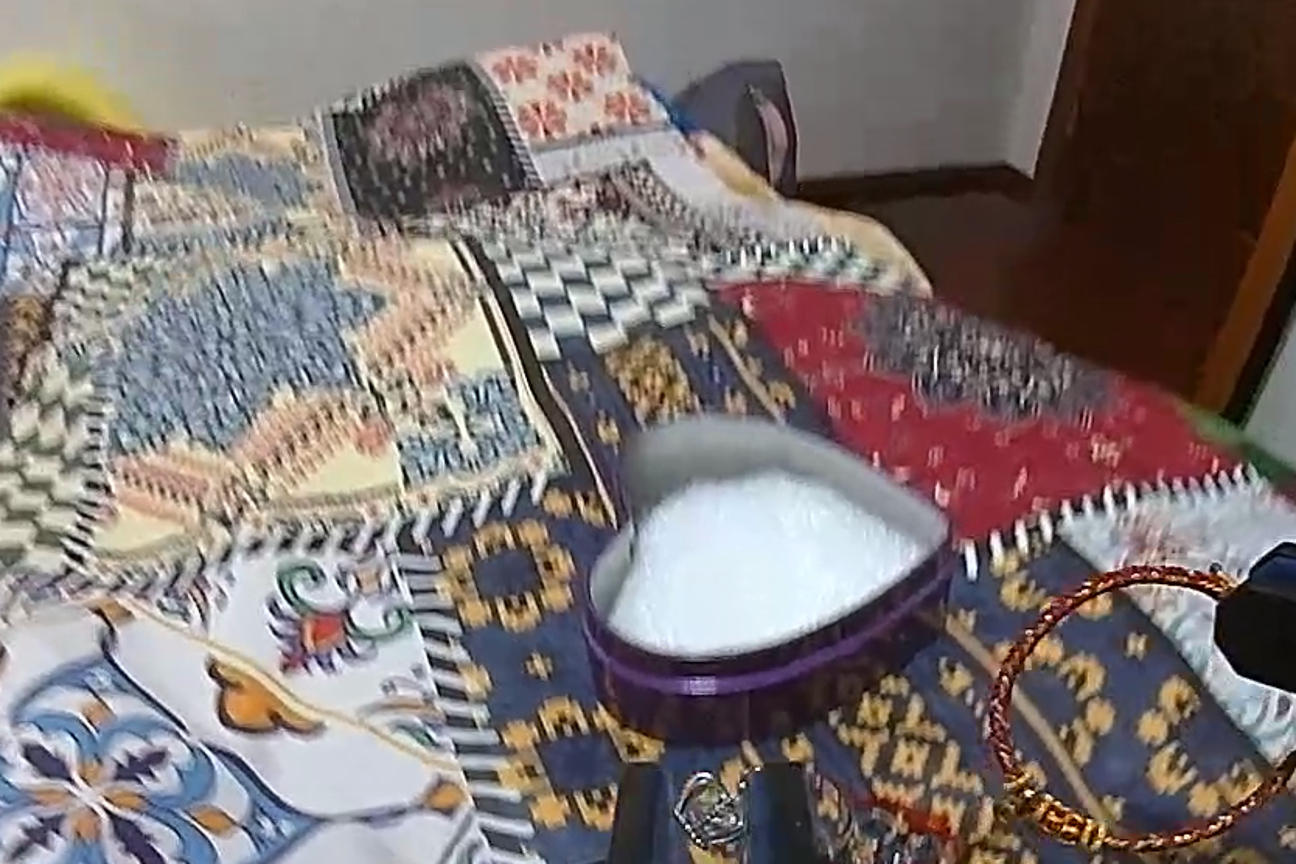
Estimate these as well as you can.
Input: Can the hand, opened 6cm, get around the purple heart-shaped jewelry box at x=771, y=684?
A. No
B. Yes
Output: A.
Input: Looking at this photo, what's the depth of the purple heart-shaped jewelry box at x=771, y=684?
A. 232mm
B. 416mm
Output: A.
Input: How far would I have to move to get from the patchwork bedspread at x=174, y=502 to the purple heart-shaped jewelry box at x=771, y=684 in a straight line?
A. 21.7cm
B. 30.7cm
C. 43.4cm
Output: A.
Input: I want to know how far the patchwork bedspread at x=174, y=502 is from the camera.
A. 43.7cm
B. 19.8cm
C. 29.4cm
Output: C.
